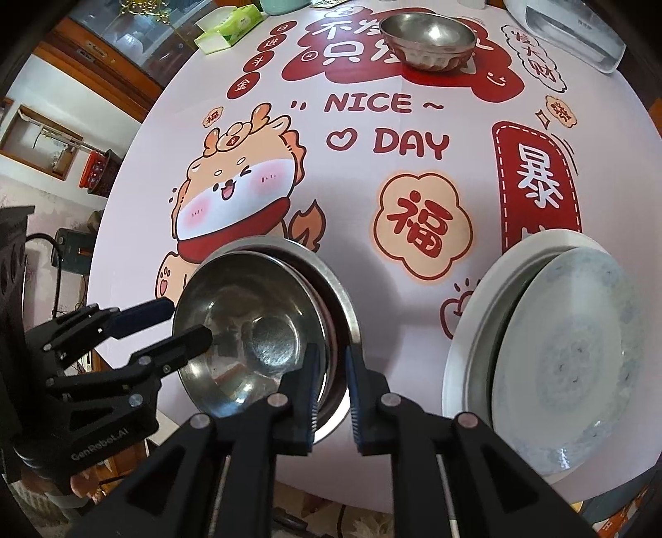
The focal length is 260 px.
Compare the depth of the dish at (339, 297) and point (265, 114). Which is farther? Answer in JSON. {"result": "point (265, 114)"}
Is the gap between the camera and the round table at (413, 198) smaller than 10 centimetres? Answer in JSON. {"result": false}
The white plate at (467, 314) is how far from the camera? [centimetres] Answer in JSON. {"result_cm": 15.6}
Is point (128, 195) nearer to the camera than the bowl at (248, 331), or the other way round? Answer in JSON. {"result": "bowl at (248, 331)"}
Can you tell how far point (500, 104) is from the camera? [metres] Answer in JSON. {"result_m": 0.177}
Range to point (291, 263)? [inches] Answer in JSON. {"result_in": 5.9}
